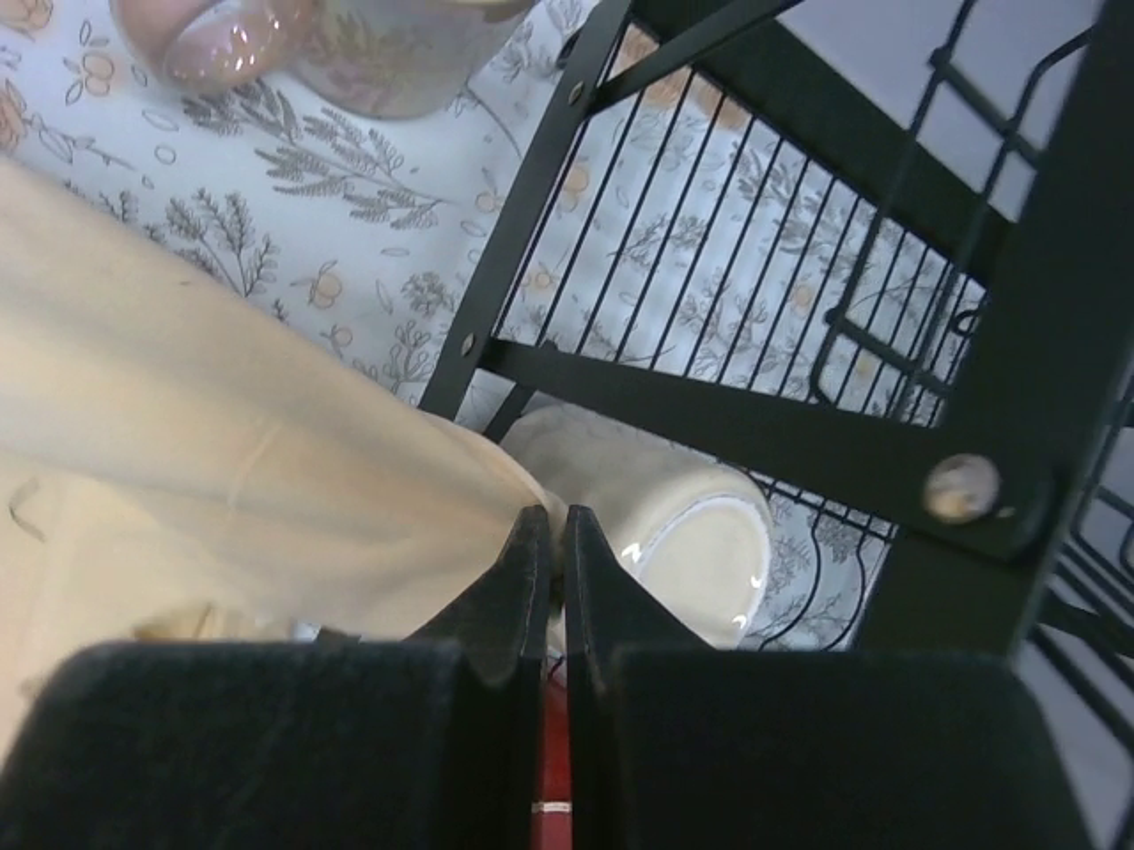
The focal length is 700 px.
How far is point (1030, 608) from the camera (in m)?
0.069
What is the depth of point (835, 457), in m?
0.090
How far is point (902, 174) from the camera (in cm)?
30.4
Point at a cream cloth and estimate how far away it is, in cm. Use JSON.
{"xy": [195, 459], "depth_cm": 21.1}
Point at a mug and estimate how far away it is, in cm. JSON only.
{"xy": [380, 57], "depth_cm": 20.6}
